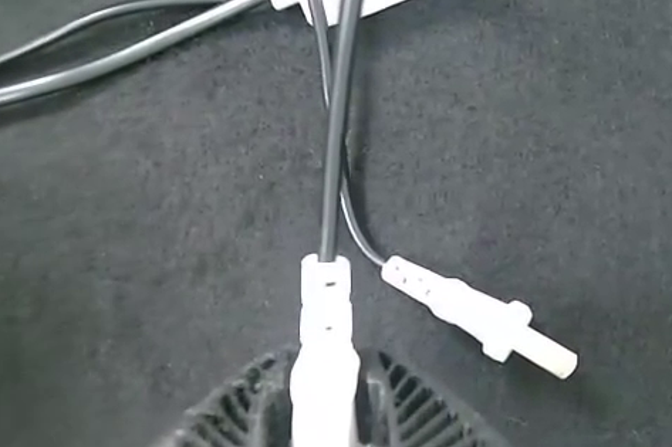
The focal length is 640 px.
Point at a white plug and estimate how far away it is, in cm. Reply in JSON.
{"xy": [500, 324], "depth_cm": 15.2}
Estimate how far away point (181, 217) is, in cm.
18.1
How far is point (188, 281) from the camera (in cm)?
17.8
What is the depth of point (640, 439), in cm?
16.1
